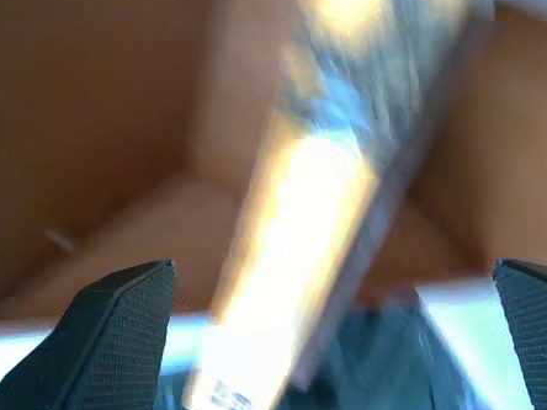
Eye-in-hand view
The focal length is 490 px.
Question: Can you tell how far the spot at (118,331) is from the camera? A rough figure will do. Tell me briefly.
Answer: The spot at (118,331) sits about 75mm away.

Question: between the spot at (115,381) and the spot at (110,217) which is further from camera
Tell me briefly.
Answer: The spot at (110,217) is further away.

Question: What's the 3D distance the spot at (237,96) to the spot at (105,390)? A rough figure will do. Tell me briefly.
Answer: Estimated: 266mm.

Question: Of the two, the spot at (200,49) and the spot at (105,390), which is closest to the camera? Tell me briefly.
Answer: Pretty sure it's the spot at (105,390).

Question: Now find how far the spot at (138,326) is from the spot at (110,217). A rough figure will do. Tell me briefly.
Answer: I'd say 203mm.

Question: Could you tell me how far apart the spot at (118,331) and the spot at (200,49) really are? A rough figure will do. Tell me briefly.
Answer: The distance is about 239mm.

Question: Which is nearest the camera out of the spot at (138,326) and the spot at (237,96)? Tell me briefly.
Answer: The spot at (138,326) is nearer the lens.

